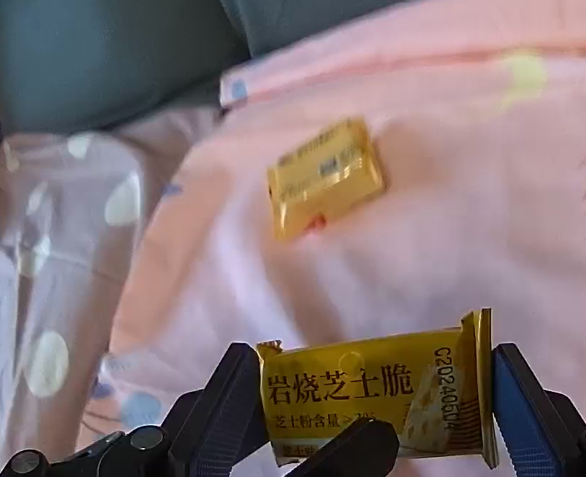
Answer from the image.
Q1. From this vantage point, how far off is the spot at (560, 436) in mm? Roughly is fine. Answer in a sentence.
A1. That's 70 mm.

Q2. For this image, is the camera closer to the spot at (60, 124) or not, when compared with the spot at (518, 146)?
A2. Nope

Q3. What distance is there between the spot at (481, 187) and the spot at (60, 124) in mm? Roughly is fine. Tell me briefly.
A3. Just about 648 mm.

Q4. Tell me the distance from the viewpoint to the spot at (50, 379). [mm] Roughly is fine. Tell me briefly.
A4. Somewhere near 381 mm.

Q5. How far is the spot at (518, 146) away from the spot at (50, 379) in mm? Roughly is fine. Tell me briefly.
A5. 452 mm or so.

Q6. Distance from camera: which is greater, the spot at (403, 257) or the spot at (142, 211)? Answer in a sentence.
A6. I think the spot at (142, 211).

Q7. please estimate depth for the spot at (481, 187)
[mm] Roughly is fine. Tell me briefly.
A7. Approximately 249 mm.

